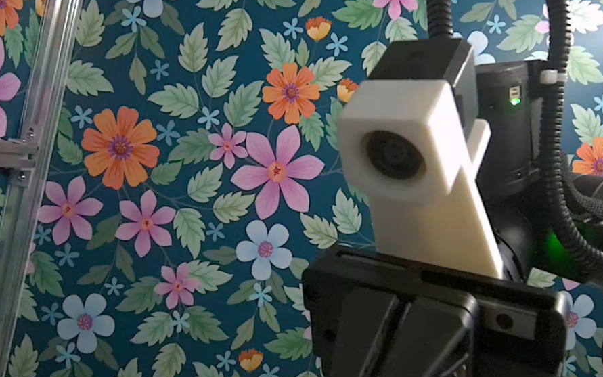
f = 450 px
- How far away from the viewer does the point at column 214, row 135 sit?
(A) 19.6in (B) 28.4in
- B
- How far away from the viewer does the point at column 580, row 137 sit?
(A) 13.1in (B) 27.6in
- B
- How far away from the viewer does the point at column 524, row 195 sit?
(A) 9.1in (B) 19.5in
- A
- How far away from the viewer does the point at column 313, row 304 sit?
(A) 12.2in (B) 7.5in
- B
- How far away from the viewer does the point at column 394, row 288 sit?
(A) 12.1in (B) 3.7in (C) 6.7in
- C
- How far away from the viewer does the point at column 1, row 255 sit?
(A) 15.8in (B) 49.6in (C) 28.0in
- C
